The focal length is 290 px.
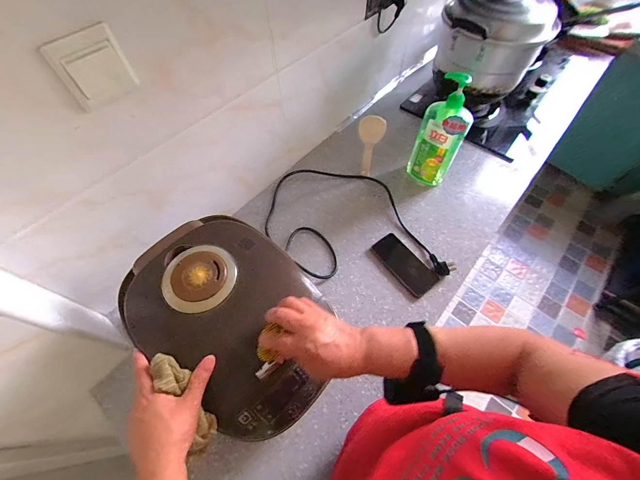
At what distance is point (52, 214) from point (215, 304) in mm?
313

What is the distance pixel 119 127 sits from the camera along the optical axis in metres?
0.454

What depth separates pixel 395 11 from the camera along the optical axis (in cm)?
80.1

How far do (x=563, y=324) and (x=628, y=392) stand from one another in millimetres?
1454

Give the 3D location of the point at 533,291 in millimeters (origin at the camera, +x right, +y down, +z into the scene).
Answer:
(1022, 245, 1402)

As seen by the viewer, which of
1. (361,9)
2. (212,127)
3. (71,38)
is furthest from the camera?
(361,9)

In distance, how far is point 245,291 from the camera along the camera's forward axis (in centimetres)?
45.4

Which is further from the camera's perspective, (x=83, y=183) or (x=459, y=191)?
(x=459, y=191)

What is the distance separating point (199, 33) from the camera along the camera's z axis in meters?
0.477

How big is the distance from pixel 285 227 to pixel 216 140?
0.873 feet

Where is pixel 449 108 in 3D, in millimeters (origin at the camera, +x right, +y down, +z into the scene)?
(301, -307, 682)

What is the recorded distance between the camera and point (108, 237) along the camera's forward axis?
0.555m

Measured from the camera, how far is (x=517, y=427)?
0.237m

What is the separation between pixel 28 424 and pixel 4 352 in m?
0.186

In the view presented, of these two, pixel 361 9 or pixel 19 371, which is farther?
pixel 361 9

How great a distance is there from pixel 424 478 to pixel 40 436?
0.669 metres

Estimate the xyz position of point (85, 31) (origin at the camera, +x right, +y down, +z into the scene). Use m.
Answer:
(-0.292, -0.259, 0.364)

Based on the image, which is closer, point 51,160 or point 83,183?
point 51,160

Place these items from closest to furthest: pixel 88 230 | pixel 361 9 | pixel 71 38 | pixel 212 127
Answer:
pixel 71 38
pixel 88 230
pixel 212 127
pixel 361 9

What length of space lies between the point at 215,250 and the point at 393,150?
26.32 inches

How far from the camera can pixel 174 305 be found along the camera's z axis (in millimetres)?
410

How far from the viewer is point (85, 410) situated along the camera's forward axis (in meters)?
0.584

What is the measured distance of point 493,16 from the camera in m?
0.751
